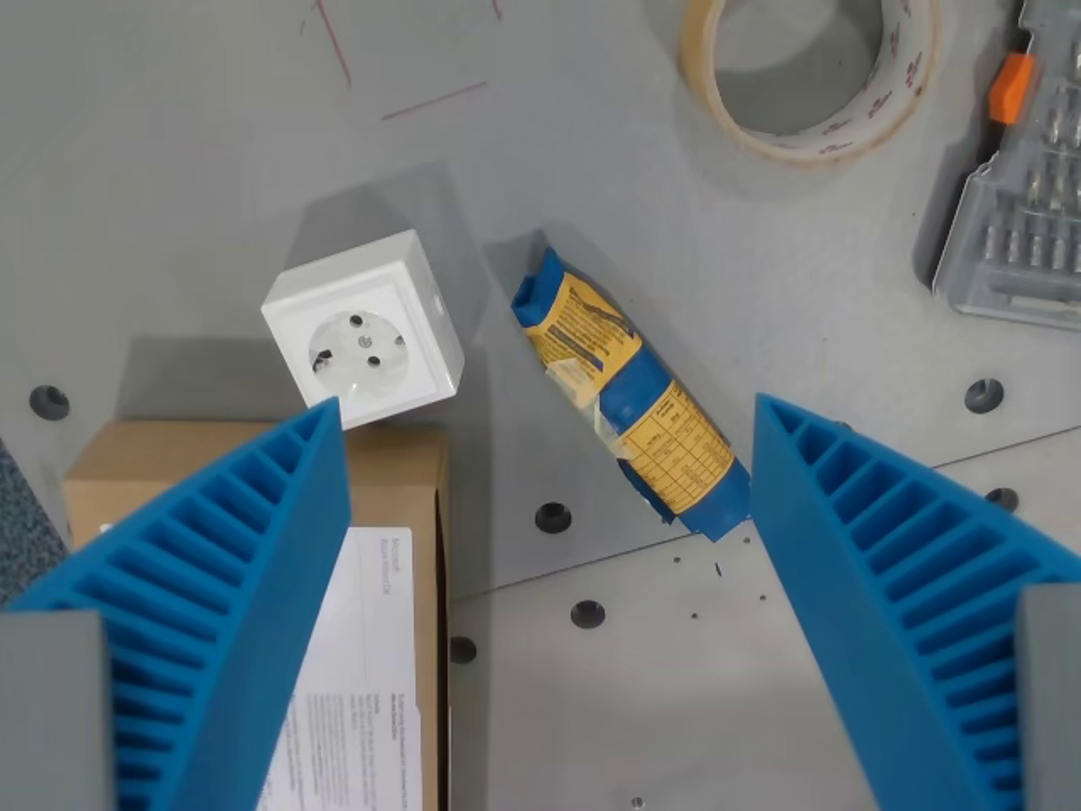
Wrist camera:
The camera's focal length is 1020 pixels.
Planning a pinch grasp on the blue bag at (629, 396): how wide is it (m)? 0.042 meters.
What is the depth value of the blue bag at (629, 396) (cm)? 44.5 centimeters.
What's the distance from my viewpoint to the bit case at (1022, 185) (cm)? 41.8 centimeters.
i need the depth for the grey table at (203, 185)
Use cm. 42.6 centimeters.
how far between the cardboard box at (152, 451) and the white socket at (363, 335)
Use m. 0.109 meters.
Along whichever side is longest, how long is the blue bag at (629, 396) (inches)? 5.9 inches.
